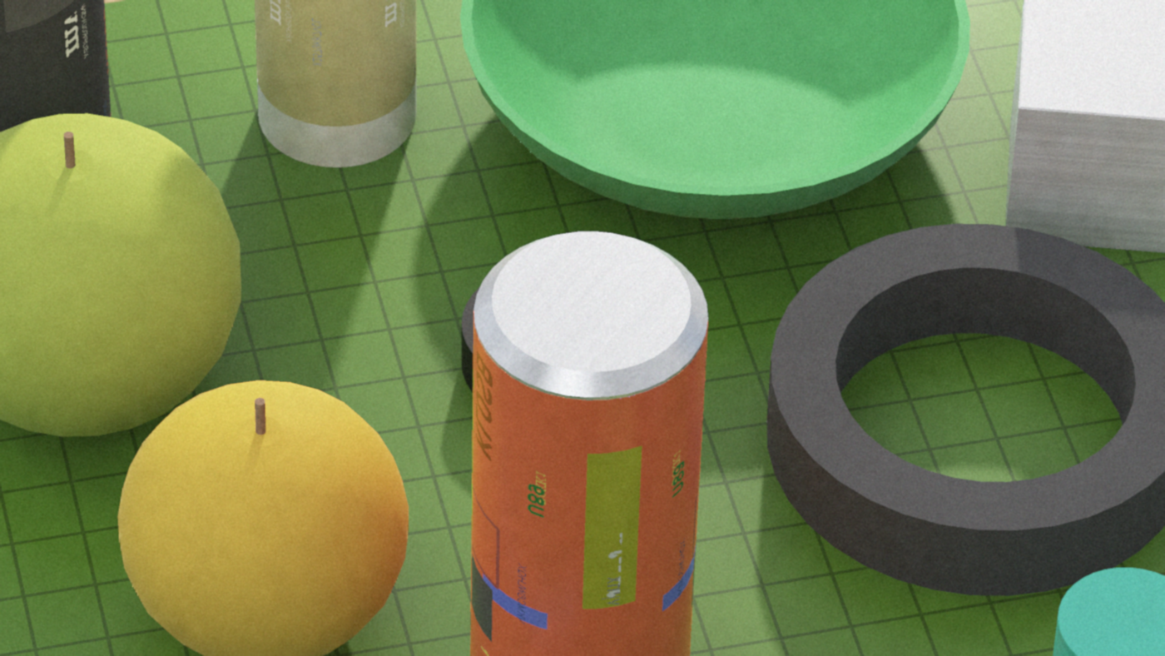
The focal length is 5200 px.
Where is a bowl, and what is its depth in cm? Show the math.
Pixel: (717, 93)
Opposite edges: (493, 109), (943, 109)
Apparent size = 943 - 493 = 450 px
Physical size ≈ 11.8 cm
Distance = focal length × physical size / apparent size = 5200 × 11.8 / 450 = 136.4 cm
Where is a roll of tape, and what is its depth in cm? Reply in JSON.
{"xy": [942, 510], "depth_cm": 128.1}
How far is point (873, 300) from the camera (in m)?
1.334
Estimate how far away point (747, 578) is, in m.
1.296
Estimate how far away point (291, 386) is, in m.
1.257
